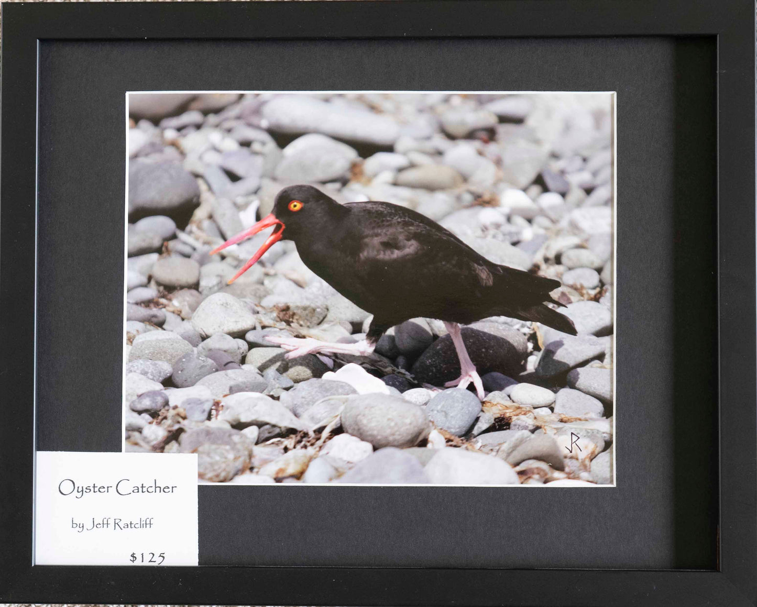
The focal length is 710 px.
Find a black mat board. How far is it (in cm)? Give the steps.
Position in the image: (405, 514)
Edge pixels: (42, 205), (714, 373)
Span in pixels = sqrt((714 - 42)^2 + (373 - 205)^2) = 693 px
Actual span ≈ 35.7 cm
Distance = focal length * actual span / span in pixels = 710 * 35.7 / 693 = 36.6 cm
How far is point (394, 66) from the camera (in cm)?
36.7
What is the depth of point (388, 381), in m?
0.378
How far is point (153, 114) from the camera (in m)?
0.370
